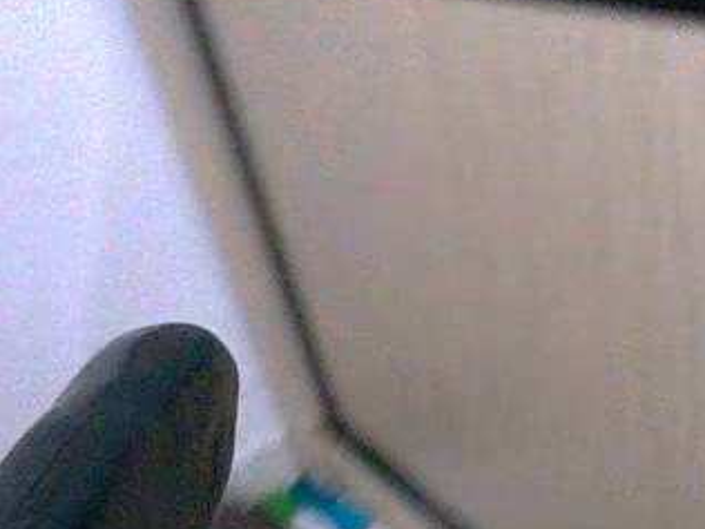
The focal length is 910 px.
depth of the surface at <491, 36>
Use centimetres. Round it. 49
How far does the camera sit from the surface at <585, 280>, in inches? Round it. 20
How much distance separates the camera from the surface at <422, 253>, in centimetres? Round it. 67
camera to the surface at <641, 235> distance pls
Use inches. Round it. 18
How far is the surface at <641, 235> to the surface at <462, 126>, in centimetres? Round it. 14
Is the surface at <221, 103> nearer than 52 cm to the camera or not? No.
